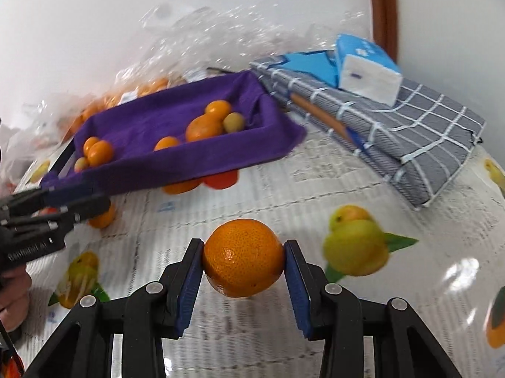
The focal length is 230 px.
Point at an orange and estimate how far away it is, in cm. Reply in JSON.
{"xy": [244, 255], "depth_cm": 10.0}
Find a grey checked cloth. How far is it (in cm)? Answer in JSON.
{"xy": [419, 143], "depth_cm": 17.5}
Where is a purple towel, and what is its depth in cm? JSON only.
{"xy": [133, 126], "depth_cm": 34.8}
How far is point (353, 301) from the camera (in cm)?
6.7
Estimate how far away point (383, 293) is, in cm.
11.7
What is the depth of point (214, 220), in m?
0.189
